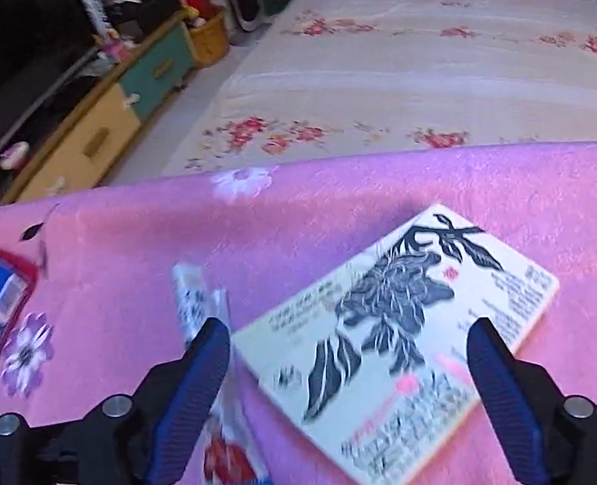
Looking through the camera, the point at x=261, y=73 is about 147.0 cm away.
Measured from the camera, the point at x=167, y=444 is 7.3 cm away.
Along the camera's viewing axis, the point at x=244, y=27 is 207.3 cm out.
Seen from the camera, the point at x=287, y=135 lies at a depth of 117.7 cm.
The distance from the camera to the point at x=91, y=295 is 25.0 cm.
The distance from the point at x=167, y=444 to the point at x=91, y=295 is 20.9 cm.
